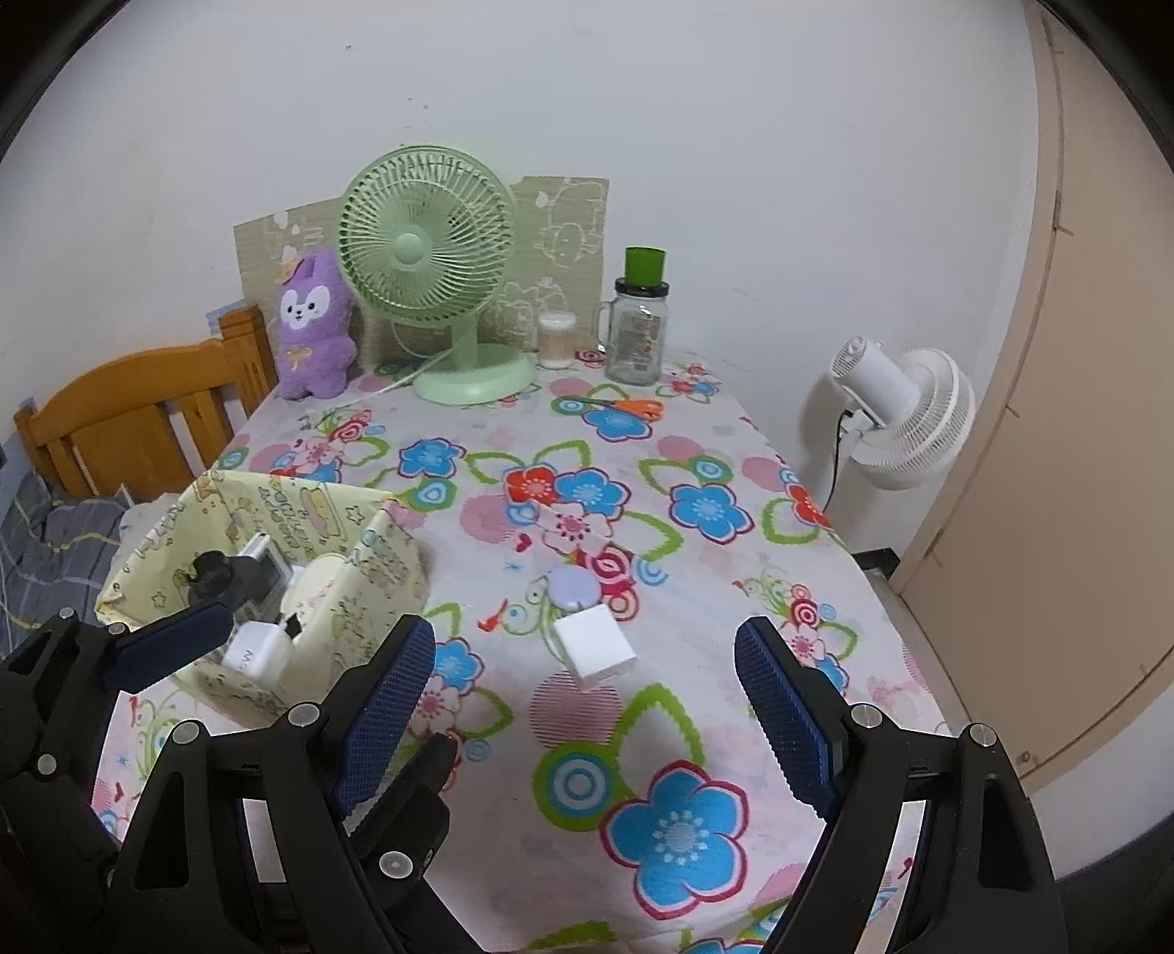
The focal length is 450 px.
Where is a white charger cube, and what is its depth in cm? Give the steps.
Pixel: (593, 646)
Opposite edges: (563, 661), (619, 628)
Span in pixels = √((619 - 563)² + (661 - 628)²) = 65 px
Actual span ≈ 4.1 cm
Depth = focal length × actual span / span in pixels = 450 × 4.1 / 65 = 28.4 cm
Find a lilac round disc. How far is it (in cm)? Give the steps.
Pixel: (574, 588)
Opposite edges: (547, 589), (601, 589)
Span in pixels = 601 - 547 = 54 px
Actual span ≈ 3.9 cm
Depth = focal length × actual span / span in pixels = 450 × 3.9 / 54 = 32.5 cm
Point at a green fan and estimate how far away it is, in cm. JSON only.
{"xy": [426, 250], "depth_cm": 38.4}
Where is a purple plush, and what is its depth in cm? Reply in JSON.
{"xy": [312, 331], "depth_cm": 51.4}
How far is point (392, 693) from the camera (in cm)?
8.5
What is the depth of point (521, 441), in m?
0.486
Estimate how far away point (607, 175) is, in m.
0.529
